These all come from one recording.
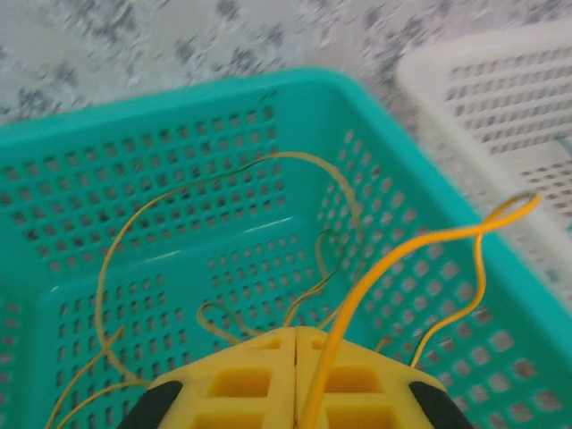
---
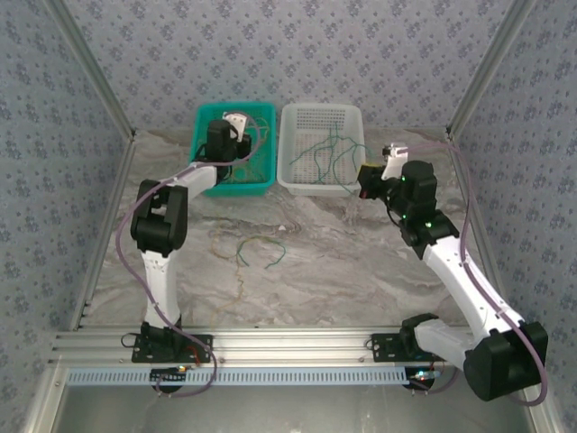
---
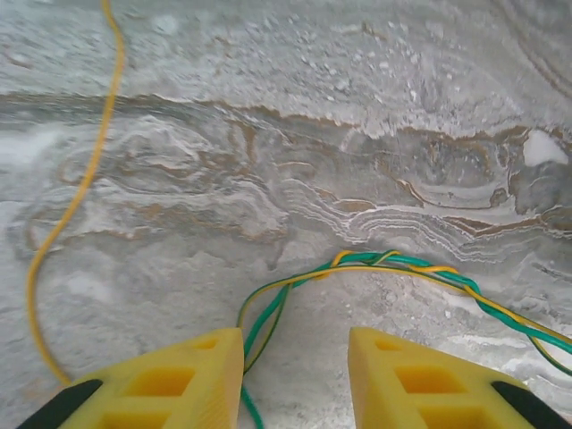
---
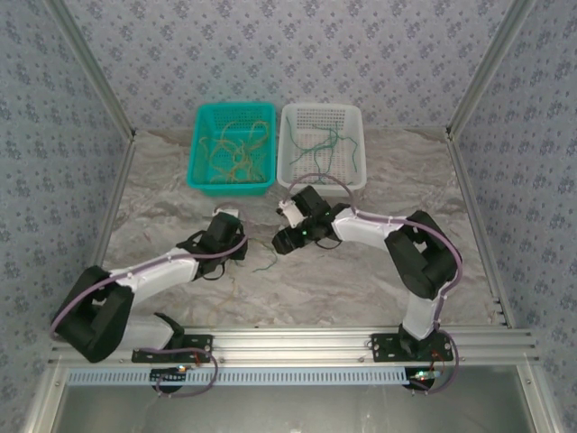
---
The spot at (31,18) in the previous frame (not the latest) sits 0.148 m from the camera.
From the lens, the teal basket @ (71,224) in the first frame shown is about 0.220 m away.
